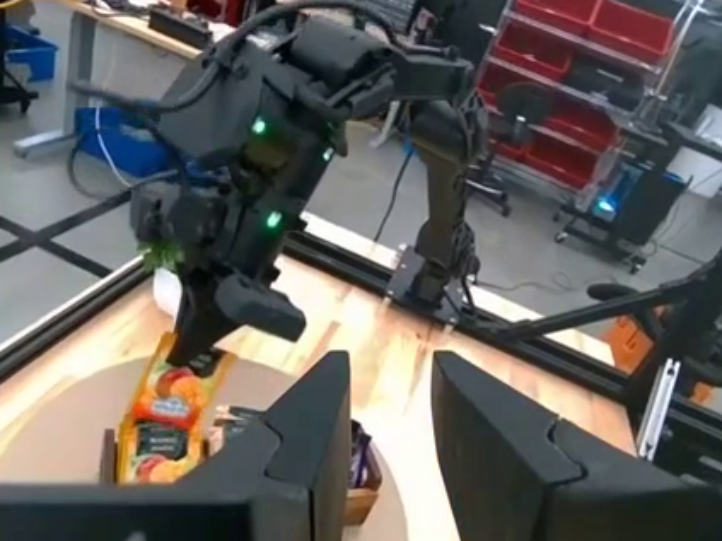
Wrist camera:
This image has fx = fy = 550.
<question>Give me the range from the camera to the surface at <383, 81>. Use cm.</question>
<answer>It's 38.3 cm away.</answer>
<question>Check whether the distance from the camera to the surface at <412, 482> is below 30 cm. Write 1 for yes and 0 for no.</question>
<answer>0</answer>
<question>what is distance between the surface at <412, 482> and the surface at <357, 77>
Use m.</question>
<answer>Around 0.431 m.</answer>
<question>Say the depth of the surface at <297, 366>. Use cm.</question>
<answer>The surface at <297, 366> sits about 70.0 cm away.</answer>
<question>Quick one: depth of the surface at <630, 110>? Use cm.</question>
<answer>The surface at <630, 110> sits about 391.2 cm away.</answer>
